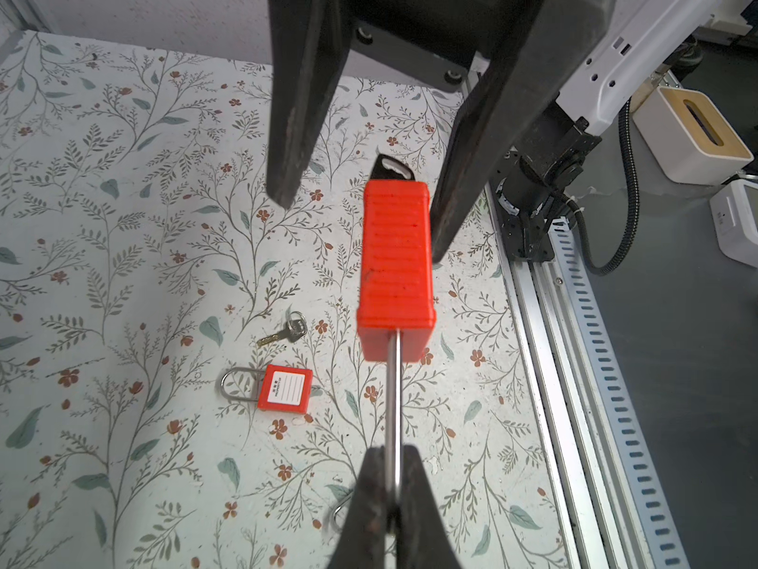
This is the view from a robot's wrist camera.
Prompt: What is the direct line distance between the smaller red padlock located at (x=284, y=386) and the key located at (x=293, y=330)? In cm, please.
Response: It comes to 6.1 cm.

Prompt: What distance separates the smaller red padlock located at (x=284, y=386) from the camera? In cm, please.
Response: Somewhere near 31.0 cm.

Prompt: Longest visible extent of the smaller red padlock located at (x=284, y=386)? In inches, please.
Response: Roughly 3.7 in at its longest.

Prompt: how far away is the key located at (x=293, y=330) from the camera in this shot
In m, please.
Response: That's 0.352 m.

